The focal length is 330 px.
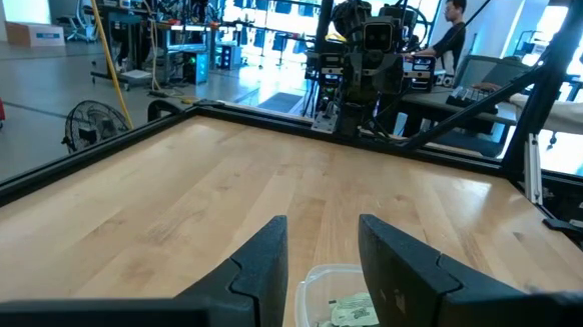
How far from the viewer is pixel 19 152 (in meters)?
2.355

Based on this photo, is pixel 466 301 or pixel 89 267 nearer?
pixel 466 301

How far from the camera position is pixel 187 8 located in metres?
4.018

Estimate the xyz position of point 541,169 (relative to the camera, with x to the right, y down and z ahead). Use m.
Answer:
(0.537, 0.013, 0.689)

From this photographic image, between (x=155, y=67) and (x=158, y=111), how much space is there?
12.161 feet

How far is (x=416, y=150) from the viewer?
74.6 cm

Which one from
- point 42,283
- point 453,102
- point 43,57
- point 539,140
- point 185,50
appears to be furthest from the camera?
point 43,57

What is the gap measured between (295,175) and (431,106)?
795 mm

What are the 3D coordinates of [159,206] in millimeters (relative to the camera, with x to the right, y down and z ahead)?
(-168, 55, 413)

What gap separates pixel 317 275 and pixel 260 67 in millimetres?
4562

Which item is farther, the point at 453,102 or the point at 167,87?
the point at 167,87

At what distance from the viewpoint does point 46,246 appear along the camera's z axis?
0.317 metres

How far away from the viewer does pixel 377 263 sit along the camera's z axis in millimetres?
88

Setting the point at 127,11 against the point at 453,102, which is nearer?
the point at 453,102

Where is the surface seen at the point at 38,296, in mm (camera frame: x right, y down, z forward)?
(-209, 110, 263)

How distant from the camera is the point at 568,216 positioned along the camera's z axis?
26.63 inches

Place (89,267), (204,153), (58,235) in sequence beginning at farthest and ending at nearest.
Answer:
(204,153), (58,235), (89,267)

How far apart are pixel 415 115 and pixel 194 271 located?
3.650 feet

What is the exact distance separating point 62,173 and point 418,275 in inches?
20.10

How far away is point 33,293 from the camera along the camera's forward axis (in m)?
0.265

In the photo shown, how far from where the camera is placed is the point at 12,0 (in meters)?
4.754

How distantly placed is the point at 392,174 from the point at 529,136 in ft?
0.996

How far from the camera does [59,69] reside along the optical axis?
454.7 centimetres
